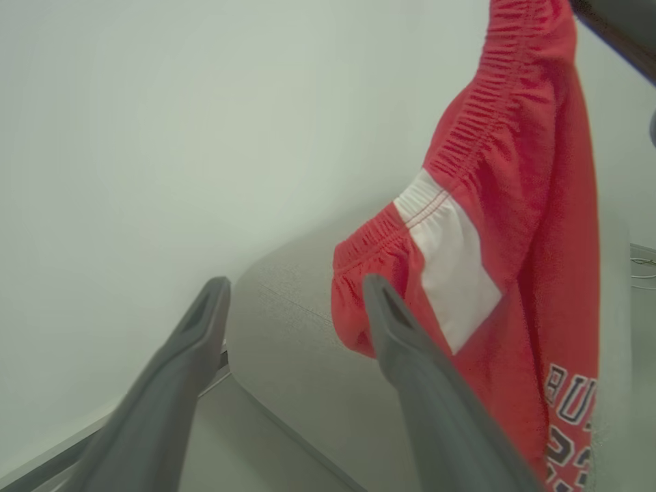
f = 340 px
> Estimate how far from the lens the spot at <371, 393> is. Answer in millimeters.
roughly 396 mm
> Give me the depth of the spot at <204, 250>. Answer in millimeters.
roughly 637 mm
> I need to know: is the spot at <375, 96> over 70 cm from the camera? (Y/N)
Y
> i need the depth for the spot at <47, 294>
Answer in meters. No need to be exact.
roughly 0.44 m
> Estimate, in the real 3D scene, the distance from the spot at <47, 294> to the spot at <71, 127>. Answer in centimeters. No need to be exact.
roughly 24 cm
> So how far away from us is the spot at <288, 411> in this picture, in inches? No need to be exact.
roughly 20 in
